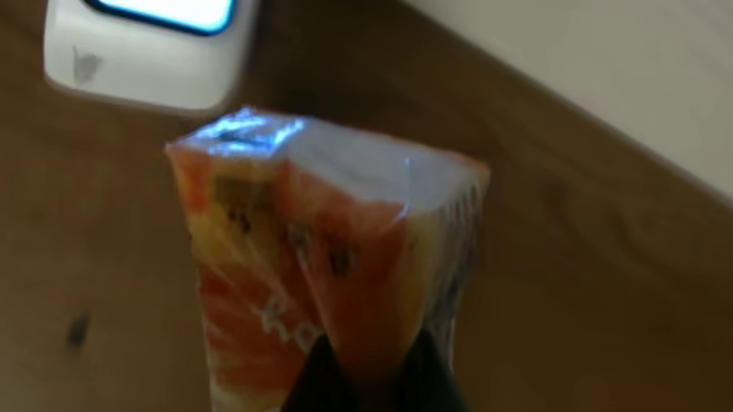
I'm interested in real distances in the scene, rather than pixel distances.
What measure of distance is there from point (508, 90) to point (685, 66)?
0.399 ft

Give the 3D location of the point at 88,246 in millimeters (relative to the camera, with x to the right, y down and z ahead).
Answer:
(-143, 21, 287)

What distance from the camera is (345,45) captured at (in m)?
0.37

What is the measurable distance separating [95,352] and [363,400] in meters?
0.25

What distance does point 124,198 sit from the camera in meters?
0.30

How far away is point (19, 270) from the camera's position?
272 mm

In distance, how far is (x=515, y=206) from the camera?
429 millimetres

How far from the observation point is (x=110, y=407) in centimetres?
28.8

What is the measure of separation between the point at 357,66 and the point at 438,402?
32.0 centimetres

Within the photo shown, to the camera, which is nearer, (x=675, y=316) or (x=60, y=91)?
(x=60, y=91)

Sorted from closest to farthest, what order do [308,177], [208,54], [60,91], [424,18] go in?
[308,177]
[208,54]
[60,91]
[424,18]

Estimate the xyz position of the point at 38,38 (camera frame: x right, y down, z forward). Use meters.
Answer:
(-0.169, -0.086, 0.280)

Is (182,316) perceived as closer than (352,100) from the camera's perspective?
Yes

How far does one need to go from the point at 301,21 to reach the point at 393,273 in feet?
1.01

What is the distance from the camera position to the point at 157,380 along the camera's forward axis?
29.9 centimetres

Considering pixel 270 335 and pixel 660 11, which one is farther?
pixel 660 11

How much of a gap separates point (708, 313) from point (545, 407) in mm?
225

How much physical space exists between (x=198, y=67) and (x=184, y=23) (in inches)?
0.82

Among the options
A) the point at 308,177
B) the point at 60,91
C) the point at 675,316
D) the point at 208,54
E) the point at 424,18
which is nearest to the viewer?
the point at 308,177

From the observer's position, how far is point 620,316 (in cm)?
47.7

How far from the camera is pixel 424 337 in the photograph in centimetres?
8.5

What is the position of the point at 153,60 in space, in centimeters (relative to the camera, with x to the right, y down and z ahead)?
(-9.6, -6.6, 24.8)

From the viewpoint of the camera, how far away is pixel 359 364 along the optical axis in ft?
0.27
